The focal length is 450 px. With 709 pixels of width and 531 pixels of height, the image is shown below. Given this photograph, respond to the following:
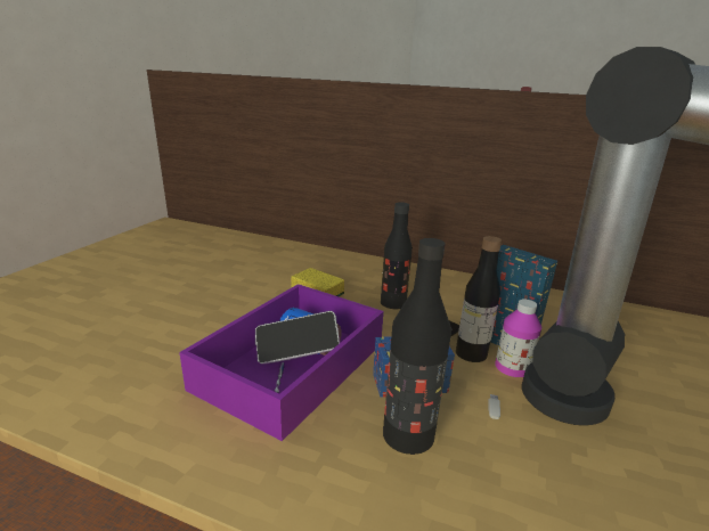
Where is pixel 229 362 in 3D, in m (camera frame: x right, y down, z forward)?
(-0.221, 0.173, 0.790)

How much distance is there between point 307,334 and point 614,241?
48.9cm

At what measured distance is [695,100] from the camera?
20.01 inches

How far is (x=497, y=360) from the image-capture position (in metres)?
0.814

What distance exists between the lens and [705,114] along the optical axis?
0.506m

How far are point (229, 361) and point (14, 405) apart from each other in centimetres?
32.1

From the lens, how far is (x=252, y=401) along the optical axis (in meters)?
0.637

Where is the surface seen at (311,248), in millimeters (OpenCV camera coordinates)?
(-126, -46, 1320)

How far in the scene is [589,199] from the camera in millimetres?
615

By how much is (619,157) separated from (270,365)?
0.611 meters

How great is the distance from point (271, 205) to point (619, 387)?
1.021 meters

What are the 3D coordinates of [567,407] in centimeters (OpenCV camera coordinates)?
(32.2, 21.6, 67.7)

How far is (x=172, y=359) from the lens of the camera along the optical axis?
801 millimetres

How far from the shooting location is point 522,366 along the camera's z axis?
784 millimetres

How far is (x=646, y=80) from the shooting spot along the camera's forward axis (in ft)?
1.704

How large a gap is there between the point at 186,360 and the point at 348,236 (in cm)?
72.2

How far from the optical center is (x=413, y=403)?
1.918 ft

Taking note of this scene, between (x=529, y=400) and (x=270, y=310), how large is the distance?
0.482m
